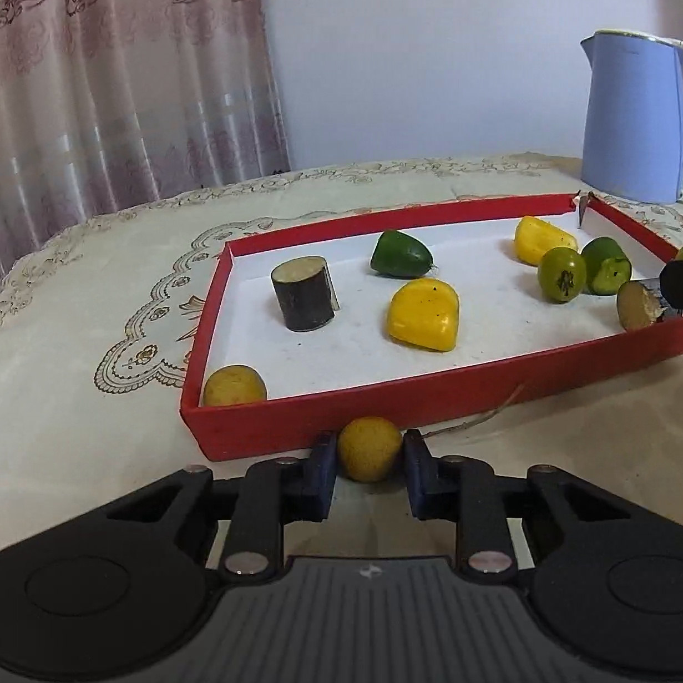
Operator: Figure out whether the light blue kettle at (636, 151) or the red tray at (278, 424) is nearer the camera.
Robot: That would be the red tray.
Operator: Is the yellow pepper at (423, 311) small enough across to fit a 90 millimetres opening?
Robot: Yes
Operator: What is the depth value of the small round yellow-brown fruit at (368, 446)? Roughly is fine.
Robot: Close to 14 centimetres.
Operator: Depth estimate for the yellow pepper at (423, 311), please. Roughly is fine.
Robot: It's about 22 centimetres away.
